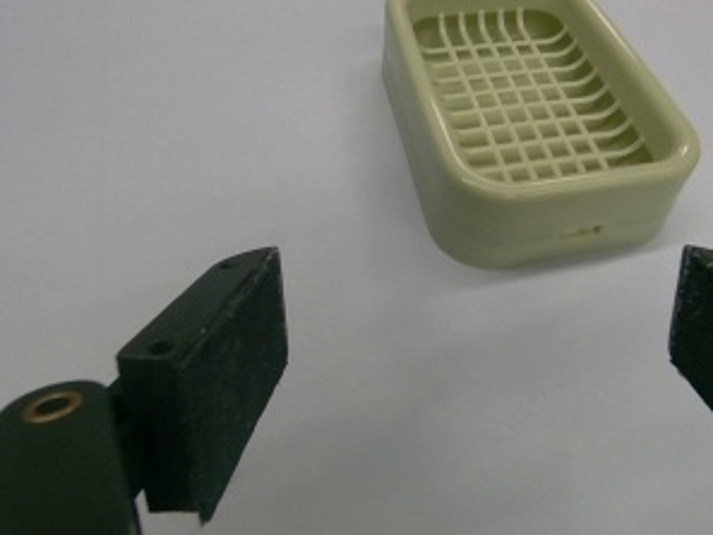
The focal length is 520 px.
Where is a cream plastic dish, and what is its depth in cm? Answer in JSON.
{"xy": [541, 113], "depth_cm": 19.1}
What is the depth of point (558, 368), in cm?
15.0
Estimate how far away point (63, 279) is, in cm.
15.8
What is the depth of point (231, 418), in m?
0.076
